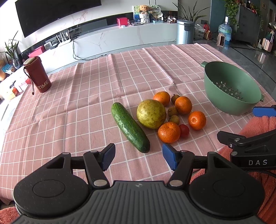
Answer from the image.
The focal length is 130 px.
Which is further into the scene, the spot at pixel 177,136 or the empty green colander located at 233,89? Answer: empty green colander located at 233,89
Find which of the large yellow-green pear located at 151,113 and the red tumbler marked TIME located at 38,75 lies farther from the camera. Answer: red tumbler marked TIME
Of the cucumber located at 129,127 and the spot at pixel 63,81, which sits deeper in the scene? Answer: spot at pixel 63,81
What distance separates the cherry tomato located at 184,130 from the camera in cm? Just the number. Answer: 27.2
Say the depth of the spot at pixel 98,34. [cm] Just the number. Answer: 139.1
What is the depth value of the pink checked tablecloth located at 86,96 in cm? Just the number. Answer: 40.2
